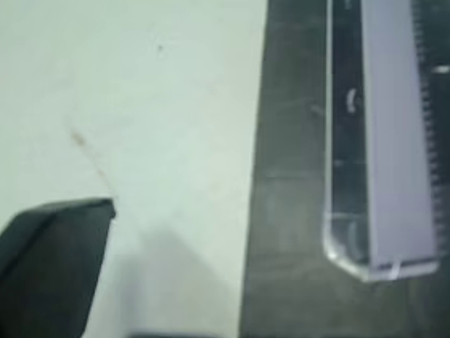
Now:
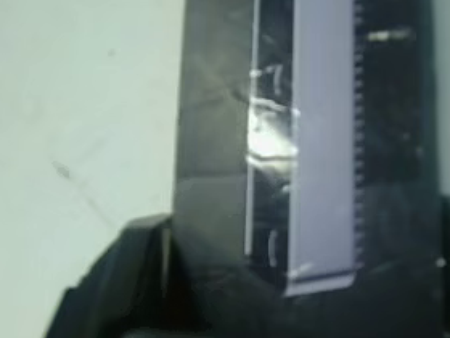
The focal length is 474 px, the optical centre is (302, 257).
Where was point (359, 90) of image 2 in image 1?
[427, 109]
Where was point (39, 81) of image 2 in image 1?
[82, 58]
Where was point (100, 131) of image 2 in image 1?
[133, 114]
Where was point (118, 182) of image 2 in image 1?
[139, 163]
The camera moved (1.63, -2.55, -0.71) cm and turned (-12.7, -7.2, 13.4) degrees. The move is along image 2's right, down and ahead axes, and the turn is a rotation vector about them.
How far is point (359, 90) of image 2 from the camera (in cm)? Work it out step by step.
Match in image 1: (427, 109)
Lens distortion: small
Without the rotation = (427, 109) rotated by (12.7, 7.2, -13.4) degrees = (453, -63)
Parallax in y = -63 − 90 = -153 px
Pixels from centre = -63 − 257 = -320 px
Depth = (focal length × move down − pixels from centre × move ahead) / parallax = (474 × (-2.55) − (-320) × (-0.71)) / (-153) = (-1208.7 − 227.2) / (-153) = -1435.9 / (-153) = 9.4 cm
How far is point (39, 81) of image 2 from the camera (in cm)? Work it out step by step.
Match in image 1: (82, 58)
Lens distortion: small
Without the rotation = (82, 58) rotated by (12.7, 7.2, -13.4) degrees = (77, -7)
Parallax in y = -7 − 81 = -88 px
Pixels from centre = -7 − 257 = -264 px
Depth = (focal length × move down − pixels from centre × move ahead) / parallax = (474 × (-2.55) − (-264) × (-0.71)) / (-88) = (-1208.7 − 187.44) / (-88) = -1396.14 / (-88) = 15.9 cm
